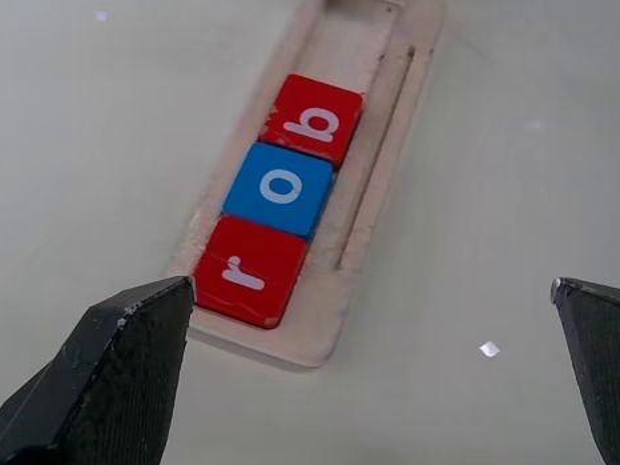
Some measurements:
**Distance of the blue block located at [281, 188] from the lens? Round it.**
18cm

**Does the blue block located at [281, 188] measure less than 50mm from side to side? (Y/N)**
Y

